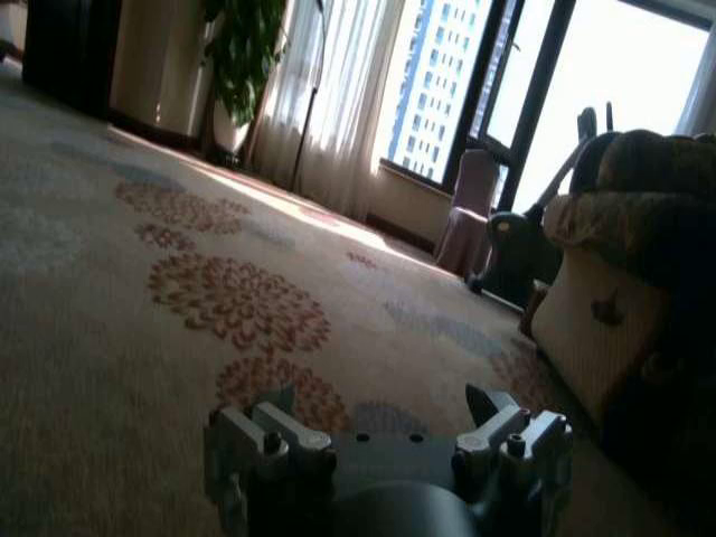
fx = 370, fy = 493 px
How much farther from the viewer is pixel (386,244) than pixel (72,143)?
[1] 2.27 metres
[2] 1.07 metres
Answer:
[2] 1.07 metres
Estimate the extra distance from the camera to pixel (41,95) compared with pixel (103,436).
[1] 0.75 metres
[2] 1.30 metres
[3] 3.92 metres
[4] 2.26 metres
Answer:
[4] 2.26 metres
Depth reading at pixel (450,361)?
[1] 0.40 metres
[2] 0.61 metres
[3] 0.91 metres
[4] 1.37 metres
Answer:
[4] 1.37 metres
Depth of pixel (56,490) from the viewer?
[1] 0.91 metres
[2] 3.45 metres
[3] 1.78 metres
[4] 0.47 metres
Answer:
[4] 0.47 metres
